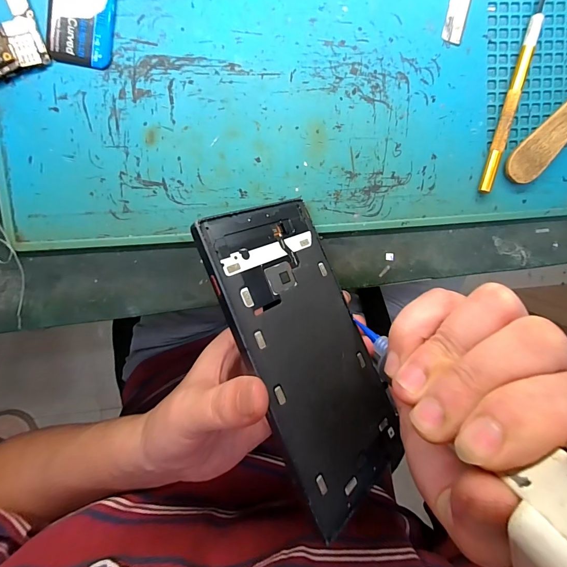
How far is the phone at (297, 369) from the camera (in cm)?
18.3
